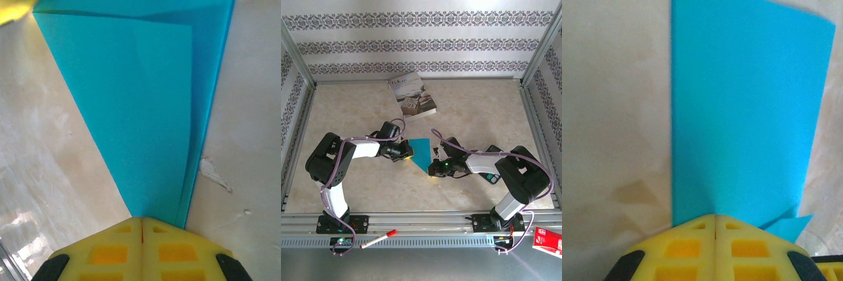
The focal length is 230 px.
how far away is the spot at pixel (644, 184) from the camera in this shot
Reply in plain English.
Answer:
The range from the camera to the spot at pixel (644, 184) is 2.7 inches.
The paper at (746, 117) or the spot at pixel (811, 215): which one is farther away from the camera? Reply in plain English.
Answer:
As for the paper at (746, 117) and the spot at pixel (811, 215), the farther away is the spot at pixel (811, 215).
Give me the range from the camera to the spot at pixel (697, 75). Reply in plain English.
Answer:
The distance between the lens and the spot at pixel (697, 75) is 2.7 inches.
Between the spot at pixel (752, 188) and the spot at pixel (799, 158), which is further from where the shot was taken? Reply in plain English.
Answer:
Comparing how far the spot at pixel (799, 158) and the spot at pixel (752, 188) are from the camera, the farther is the spot at pixel (799, 158).
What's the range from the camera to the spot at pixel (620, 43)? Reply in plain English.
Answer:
From the lens, the spot at pixel (620, 43) is about 2.1 inches away.
